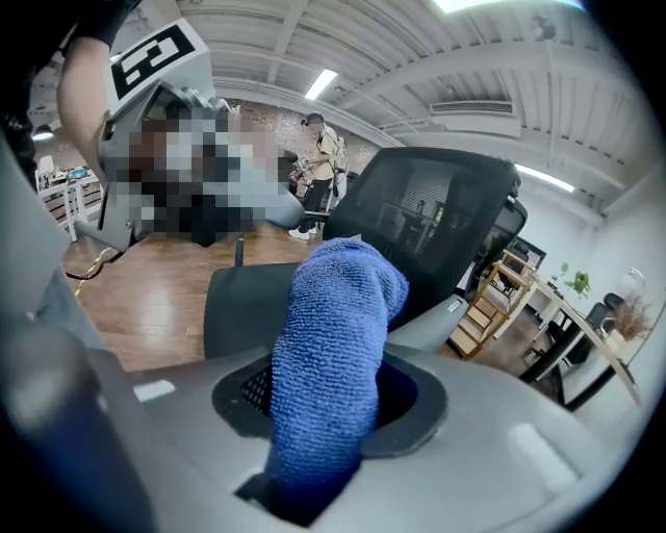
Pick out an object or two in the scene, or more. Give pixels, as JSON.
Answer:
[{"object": "blue cloth", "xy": [335, 333]}]

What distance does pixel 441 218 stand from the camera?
304 mm

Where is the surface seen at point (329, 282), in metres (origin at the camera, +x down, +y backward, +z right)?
(0.009, -0.069, 0.000)

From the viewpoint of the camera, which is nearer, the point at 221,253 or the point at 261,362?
the point at 261,362

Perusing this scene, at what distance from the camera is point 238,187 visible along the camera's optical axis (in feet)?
0.267

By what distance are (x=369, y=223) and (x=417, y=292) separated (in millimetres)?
253

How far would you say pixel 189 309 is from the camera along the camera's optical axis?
74.0 centimetres

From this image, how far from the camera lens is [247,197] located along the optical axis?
0.087 m

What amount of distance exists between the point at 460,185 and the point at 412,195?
125mm

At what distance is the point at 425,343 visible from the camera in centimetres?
14.8

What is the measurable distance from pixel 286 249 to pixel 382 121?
429.8 centimetres

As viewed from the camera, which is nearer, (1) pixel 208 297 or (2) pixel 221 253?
(1) pixel 208 297

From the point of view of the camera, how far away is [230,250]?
55.91 inches

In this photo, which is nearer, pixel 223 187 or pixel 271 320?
pixel 223 187

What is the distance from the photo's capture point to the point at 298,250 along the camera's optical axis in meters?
1.779

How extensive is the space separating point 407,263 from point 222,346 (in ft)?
1.478

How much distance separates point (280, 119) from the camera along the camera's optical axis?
2828 millimetres

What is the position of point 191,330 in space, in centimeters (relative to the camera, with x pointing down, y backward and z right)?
(36.9, -64.7, -73.7)
